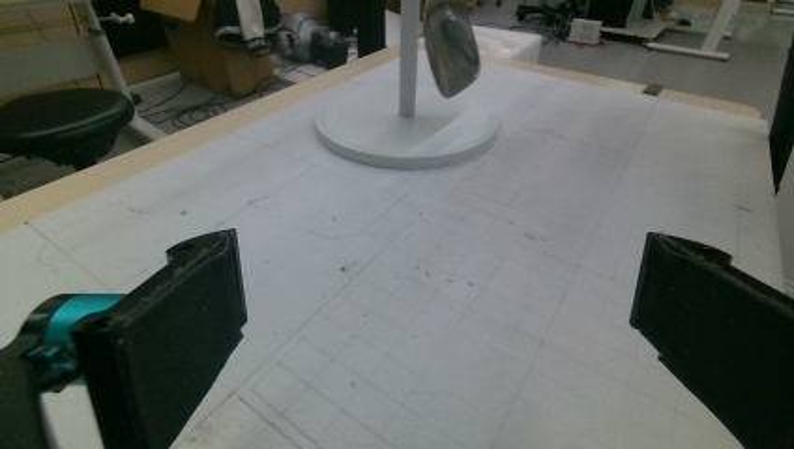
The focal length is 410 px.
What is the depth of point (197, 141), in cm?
43.8
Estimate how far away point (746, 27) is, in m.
3.088
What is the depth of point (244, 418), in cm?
20.6
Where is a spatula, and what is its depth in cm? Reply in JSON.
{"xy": [450, 47], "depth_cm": 38.0}
